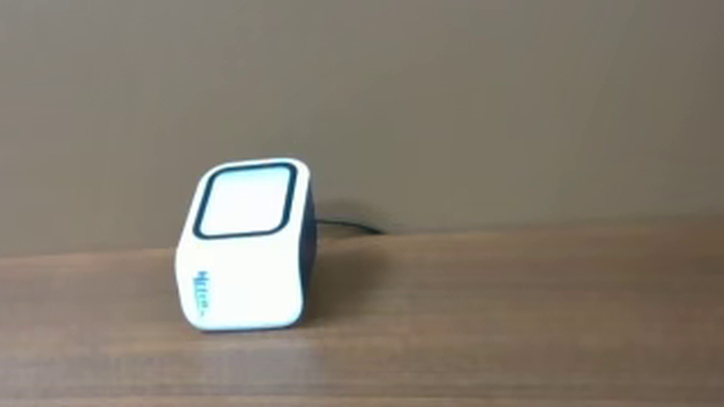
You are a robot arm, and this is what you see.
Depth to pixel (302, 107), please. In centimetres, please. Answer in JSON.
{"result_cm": 61.5}
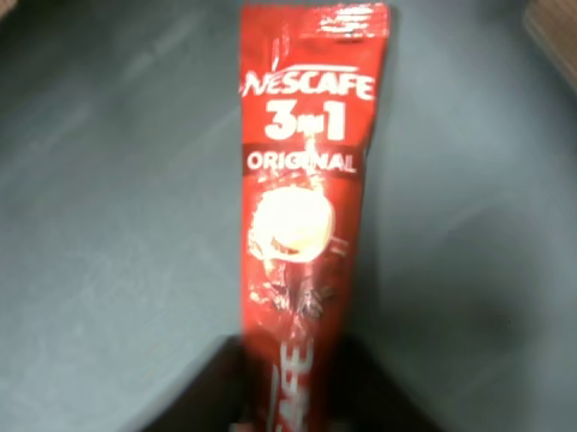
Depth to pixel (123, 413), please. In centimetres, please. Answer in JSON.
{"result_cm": 10.8}
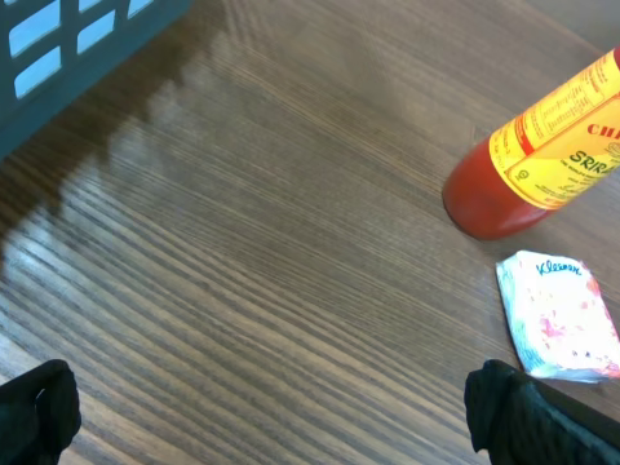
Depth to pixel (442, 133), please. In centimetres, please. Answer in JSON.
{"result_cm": 33.6}
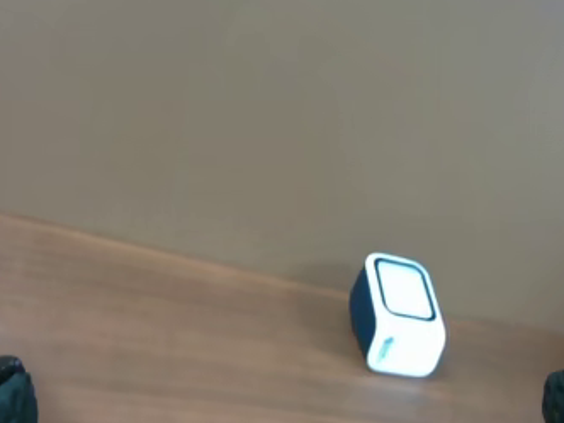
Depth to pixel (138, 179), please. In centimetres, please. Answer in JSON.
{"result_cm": 65.0}
